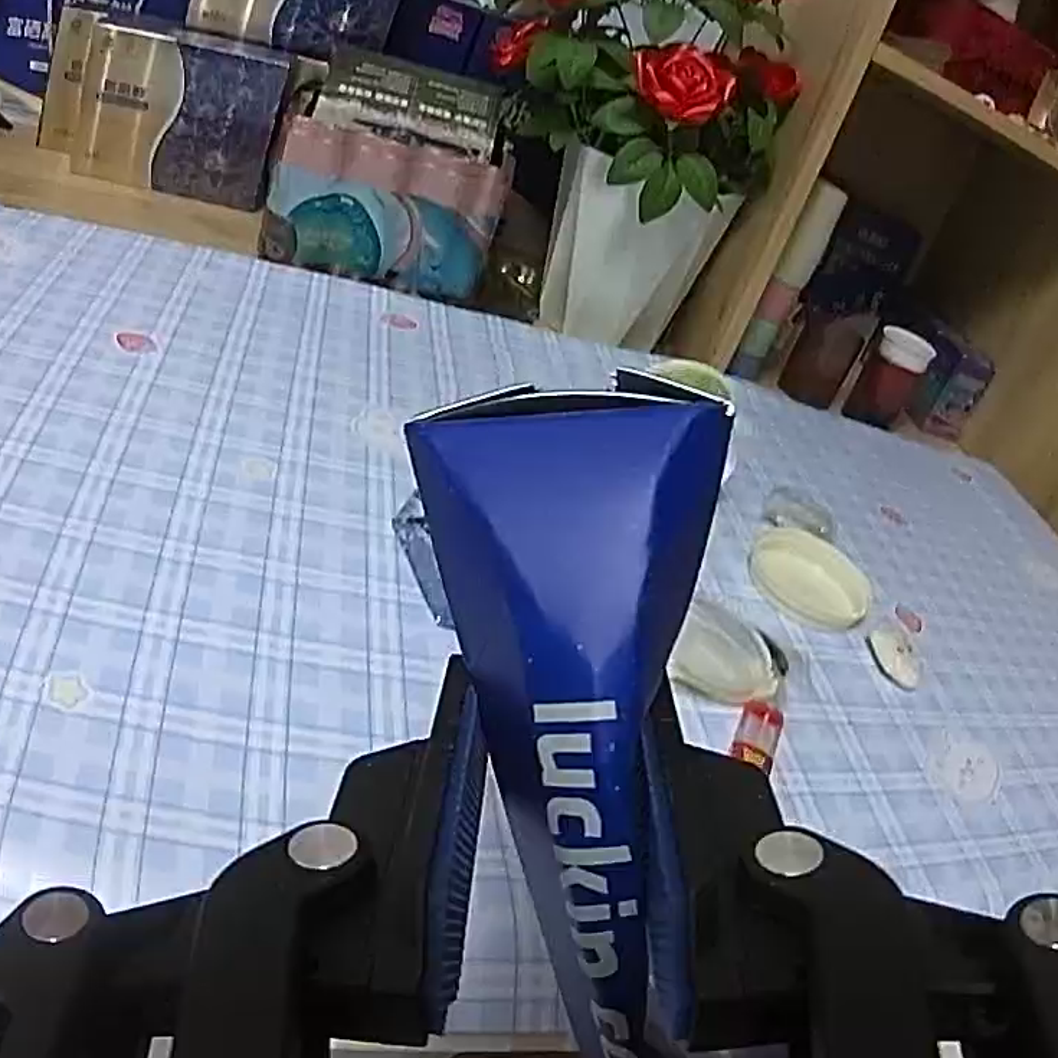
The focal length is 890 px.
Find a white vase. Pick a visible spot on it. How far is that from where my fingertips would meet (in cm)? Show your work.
Where the fingertips would meet: pixel (549, 683), depth: about 13.1 cm
White vase: pixel (616, 278), depth: about 80.7 cm
Ahead = object depth - fingertip depth = 80.7 - 13.1 = 67.6 cm
Right of the fingertips: about 6.1 cm
Down from the fingertips: about -19.6 cm
Straight-line distance = sqrt(ahead^2 + right^2 + down^2) = sqrt(67.6^2 + 6.1^2 + (-19.6)^2) = 70.6 cm
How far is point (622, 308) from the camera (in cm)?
82.6
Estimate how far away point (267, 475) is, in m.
0.471
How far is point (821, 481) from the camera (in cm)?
73.7
